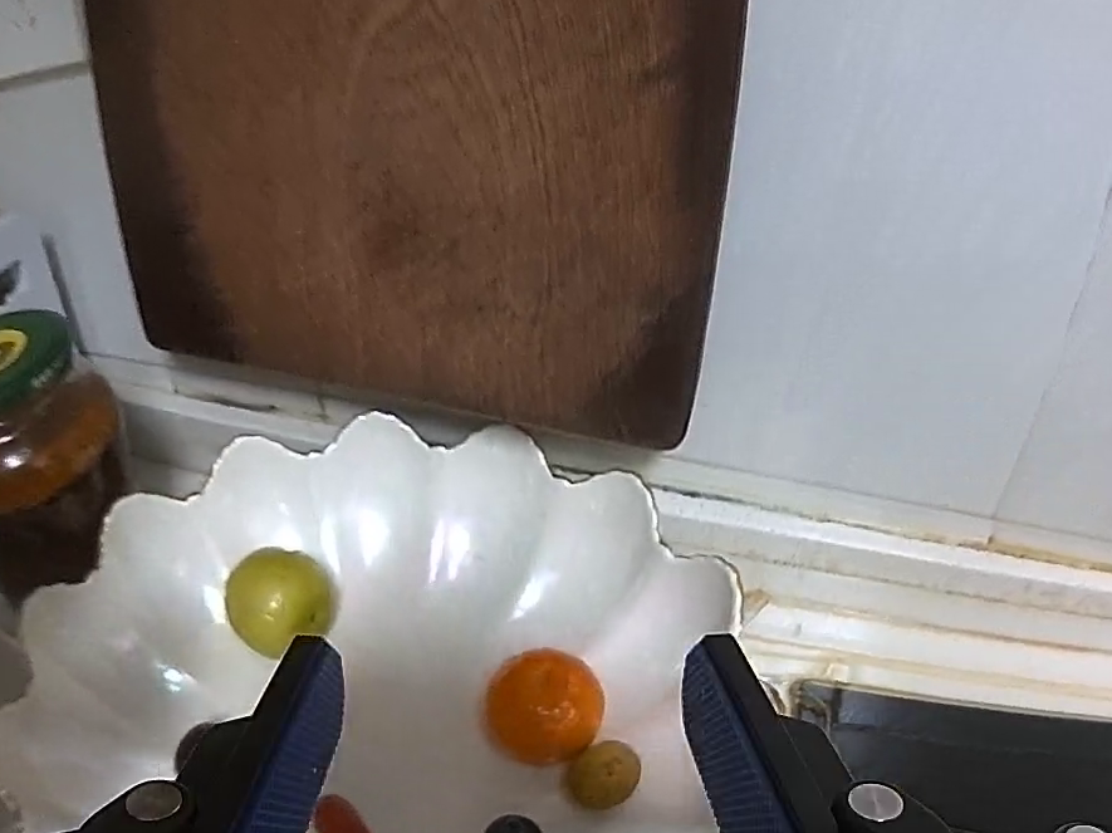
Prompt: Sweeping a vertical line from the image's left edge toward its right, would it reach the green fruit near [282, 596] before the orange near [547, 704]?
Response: yes

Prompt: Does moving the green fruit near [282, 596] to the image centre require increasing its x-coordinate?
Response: yes

